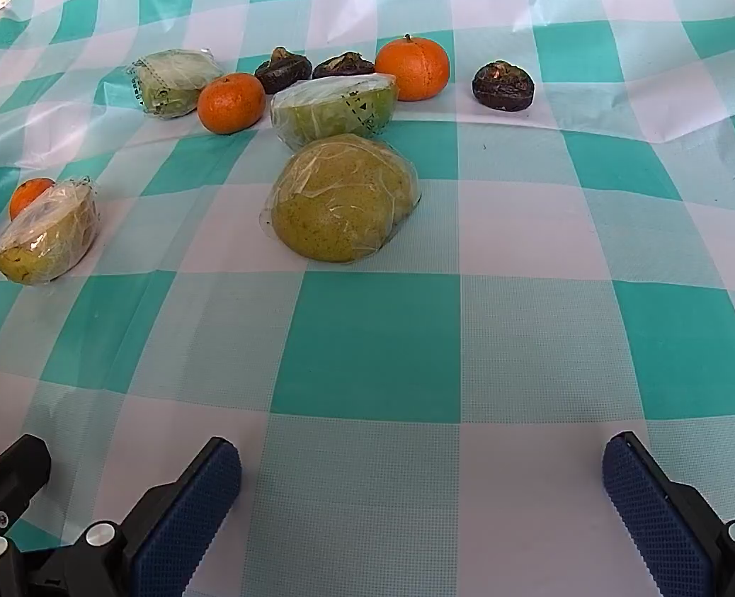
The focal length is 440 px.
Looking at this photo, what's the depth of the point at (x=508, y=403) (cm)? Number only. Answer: 11.9
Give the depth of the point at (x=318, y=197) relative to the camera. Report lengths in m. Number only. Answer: 0.153
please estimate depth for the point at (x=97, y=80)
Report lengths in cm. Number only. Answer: 27.8
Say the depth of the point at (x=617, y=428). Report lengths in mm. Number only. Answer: 109
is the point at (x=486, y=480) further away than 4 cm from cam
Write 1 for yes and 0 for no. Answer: 1
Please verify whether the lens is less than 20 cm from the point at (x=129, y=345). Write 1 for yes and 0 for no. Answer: 1
